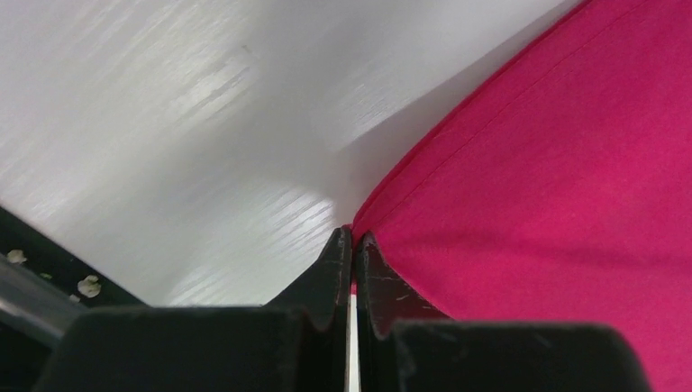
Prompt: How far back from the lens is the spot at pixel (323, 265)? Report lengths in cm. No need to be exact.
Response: That's 11 cm.

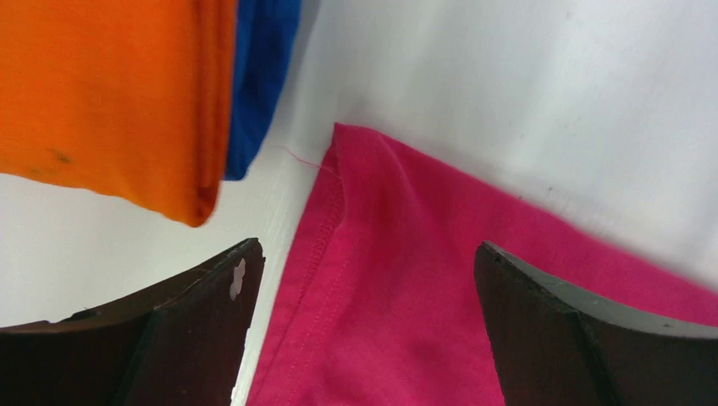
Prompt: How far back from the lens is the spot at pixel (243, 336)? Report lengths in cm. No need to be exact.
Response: That's 13 cm.

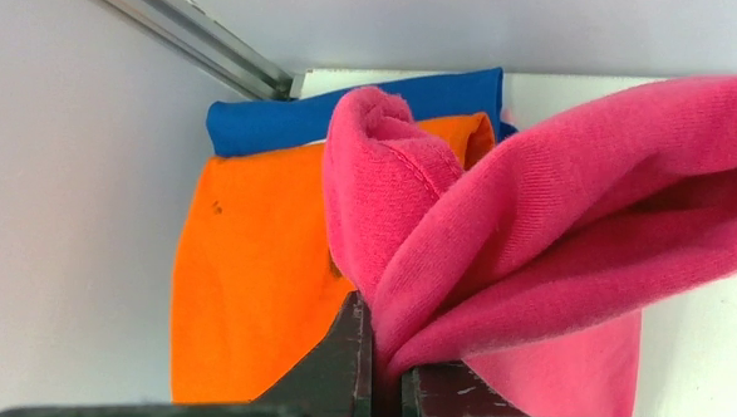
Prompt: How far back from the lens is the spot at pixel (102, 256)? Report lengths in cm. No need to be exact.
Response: That's 41 cm.

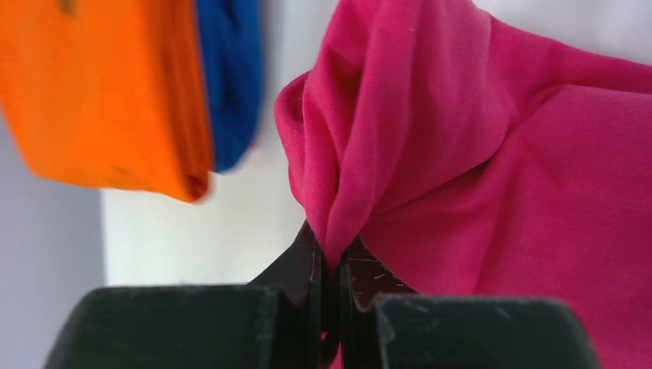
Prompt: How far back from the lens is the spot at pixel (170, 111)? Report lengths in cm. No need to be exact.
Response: That's 16 cm.

